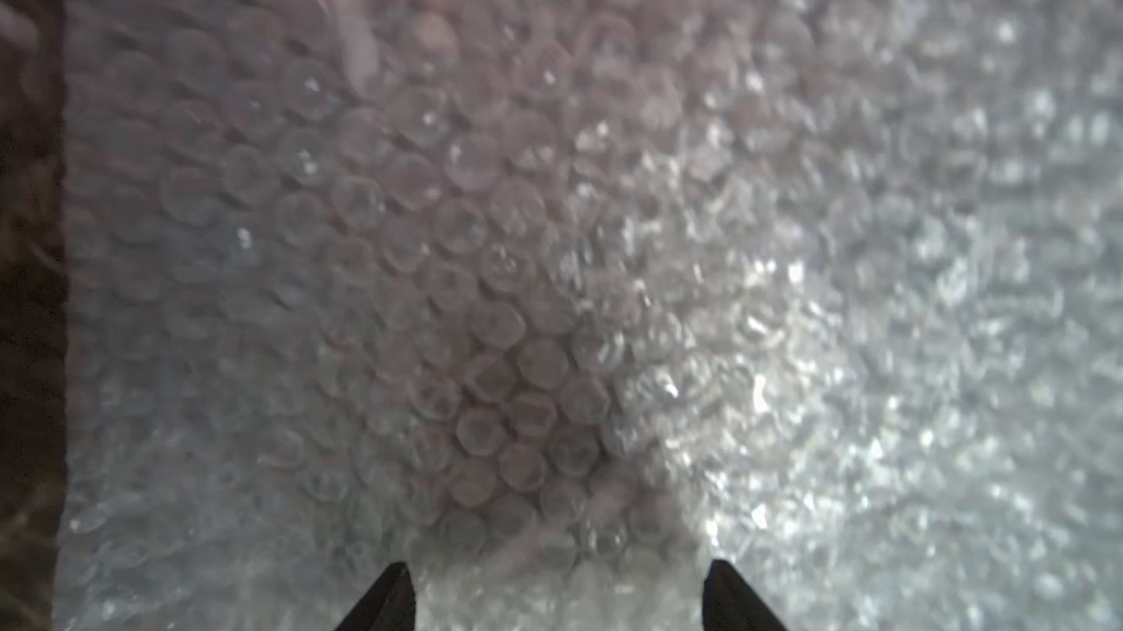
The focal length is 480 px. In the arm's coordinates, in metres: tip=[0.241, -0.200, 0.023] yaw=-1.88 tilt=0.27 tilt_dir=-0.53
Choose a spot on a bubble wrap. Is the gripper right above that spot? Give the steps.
Bubble wrap: pixel (550, 236)
Going straight down, the gripper lands at: (553, 550)
Gap right in the picture ≈ 0.000 m
Gap up in the picture ≈ 0.064 m
Picture right, in the arm's axes = (cos(yaw), sin(yaw)) = (cos(-1.88), sin(-1.88)) = (-0.304, -0.953)
Picture up, in the arm's axes = (-sin(yaw), cos(yaw)) = (0.953, -0.304)
Move = gap right × picture right + gap up × picture up = 0.000 × (-0.304, -0.953) + 0.064 × (0.953, -0.304) = (0.061, -0.019) m
Target = tip + move = (0.241, -0.200) + (0.061, -0.019) = (0.302, -0.219) m
Distance to move = √(0.061² + (-0.019)²) = 0.064 m
Lined up (within 0.02 m)? 0.064 ≥ 0.02, so no
